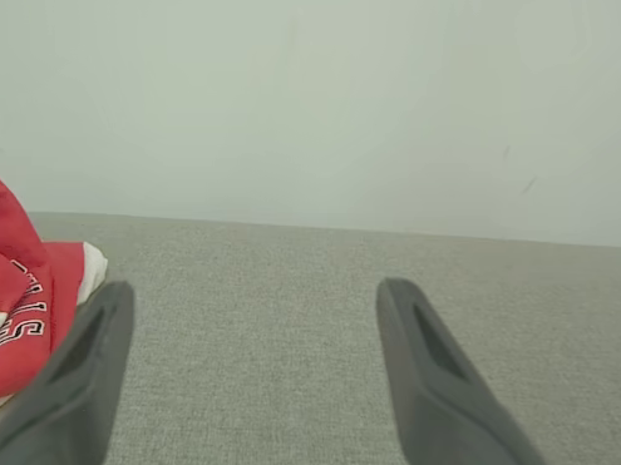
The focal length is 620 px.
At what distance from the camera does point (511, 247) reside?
488 mm

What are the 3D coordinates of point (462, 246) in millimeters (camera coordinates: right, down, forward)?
(117, 11, 482)

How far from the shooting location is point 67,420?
0.075 m

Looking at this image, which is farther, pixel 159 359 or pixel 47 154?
pixel 47 154

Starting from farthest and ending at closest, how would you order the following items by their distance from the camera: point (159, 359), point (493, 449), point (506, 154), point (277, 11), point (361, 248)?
point (506, 154) > point (277, 11) > point (361, 248) > point (159, 359) > point (493, 449)

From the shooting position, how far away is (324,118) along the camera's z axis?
2.066ft

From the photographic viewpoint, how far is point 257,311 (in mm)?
354

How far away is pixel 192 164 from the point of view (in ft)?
2.089

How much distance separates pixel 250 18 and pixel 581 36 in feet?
1.044

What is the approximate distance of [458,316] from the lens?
0.368 metres

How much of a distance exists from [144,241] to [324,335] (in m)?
0.170

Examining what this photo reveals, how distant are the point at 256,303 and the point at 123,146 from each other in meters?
0.337

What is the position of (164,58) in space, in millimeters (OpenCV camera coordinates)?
(-143, -172, 599)

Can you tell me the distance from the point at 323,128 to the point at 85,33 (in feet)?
0.828

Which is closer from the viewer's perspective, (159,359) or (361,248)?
(159,359)

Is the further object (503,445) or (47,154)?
(47,154)

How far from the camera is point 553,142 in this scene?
0.653 m

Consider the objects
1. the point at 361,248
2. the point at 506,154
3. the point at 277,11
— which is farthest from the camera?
the point at 506,154

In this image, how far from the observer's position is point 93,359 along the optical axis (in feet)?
0.277

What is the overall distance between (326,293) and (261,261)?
6.2 cm

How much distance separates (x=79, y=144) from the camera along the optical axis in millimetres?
622

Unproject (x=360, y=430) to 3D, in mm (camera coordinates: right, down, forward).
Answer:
(23, 90, 272)

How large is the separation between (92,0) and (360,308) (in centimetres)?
41.7
